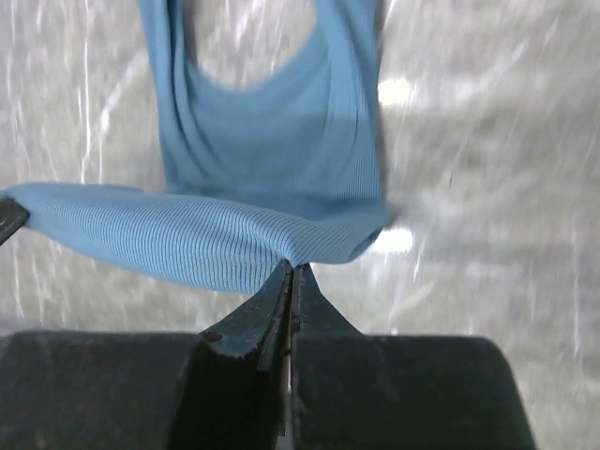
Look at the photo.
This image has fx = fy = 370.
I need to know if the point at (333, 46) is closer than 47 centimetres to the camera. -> Yes.
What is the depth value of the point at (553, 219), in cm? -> 22 centimetres.
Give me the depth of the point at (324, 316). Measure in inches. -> 3 inches.
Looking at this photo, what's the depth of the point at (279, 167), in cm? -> 29 centimetres.
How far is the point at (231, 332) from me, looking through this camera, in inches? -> 3 inches.
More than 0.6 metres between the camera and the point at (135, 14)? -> No.
